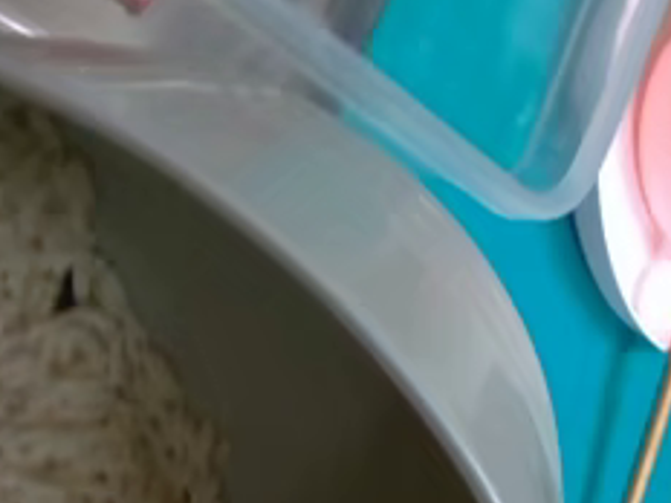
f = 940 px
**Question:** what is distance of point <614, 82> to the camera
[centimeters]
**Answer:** 18.2 cm.

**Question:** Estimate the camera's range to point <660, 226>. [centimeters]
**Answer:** 35.8 cm.

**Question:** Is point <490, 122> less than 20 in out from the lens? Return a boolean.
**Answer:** True

